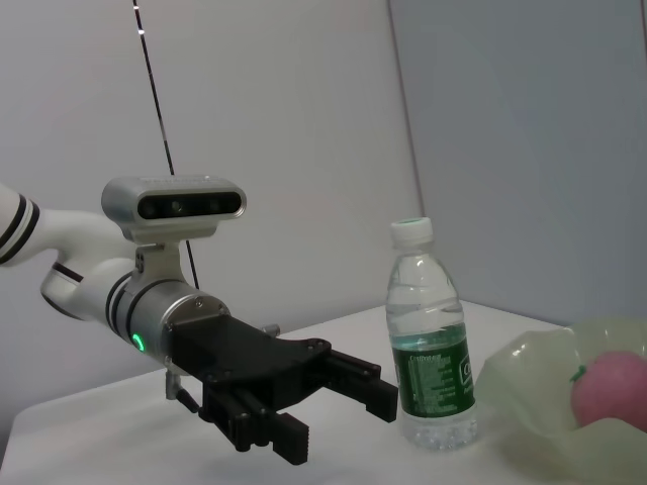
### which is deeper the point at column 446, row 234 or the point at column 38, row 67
The point at column 446, row 234

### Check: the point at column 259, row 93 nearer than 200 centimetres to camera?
Yes

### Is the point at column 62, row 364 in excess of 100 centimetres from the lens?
No

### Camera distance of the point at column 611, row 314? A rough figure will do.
64 centimetres

